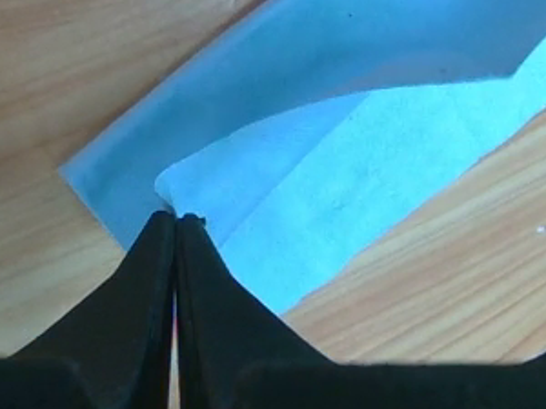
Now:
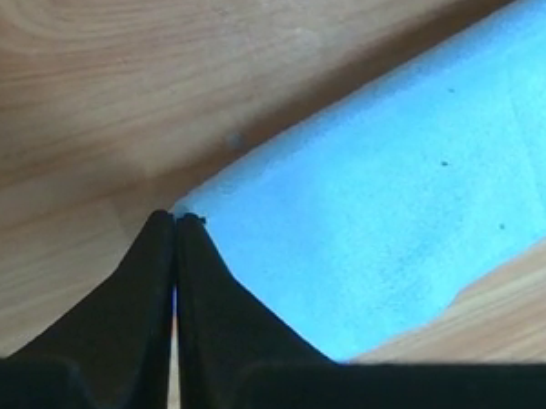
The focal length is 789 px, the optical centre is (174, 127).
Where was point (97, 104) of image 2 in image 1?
[39, 54]
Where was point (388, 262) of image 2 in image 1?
[324, 192]
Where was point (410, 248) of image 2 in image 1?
[343, 177]
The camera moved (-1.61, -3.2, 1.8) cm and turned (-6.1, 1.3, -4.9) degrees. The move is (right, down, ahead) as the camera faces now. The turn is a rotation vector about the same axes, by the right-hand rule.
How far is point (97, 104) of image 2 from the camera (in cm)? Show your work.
Same point in image 1: (39, 54)
Lens distortion: small
With the camera's turn undone = (39, 54) rotated by (6.1, -1.3, 4.9) degrees = (29, -45)
Parallax in y = -45 - 104 = -149 px
Pixels from centre = -45 - 127 = -172 px
Depth = (focal length * move down - pixels from centre * move ahead) / parallax = (789 * (-3.2) - (-172) * 1.8) / (-149) = (-2524.8 - (-309.6)) / (-149) = -2215.2 / (-149) = 14.9 cm
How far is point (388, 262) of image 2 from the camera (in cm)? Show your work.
Same point in image 1: (324, 192)
Lens distortion: small
With the camera's turn undone = (324, 192) rotated by (6.1, -1.3, 4.9) degrees = (303, 120)
Parallax in y = 120 - 262 = -142 px
Pixels from centre = 120 - 127 = -7 px
Depth = (focal length * move down - pixels from centre * move ahead) / parallax = (789 * (-3.2) - (-7) * 1.8) / (-142) = (-2524.8 - (-12.6)) / (-142) = -2512.2 / (-142) = 17.7 cm
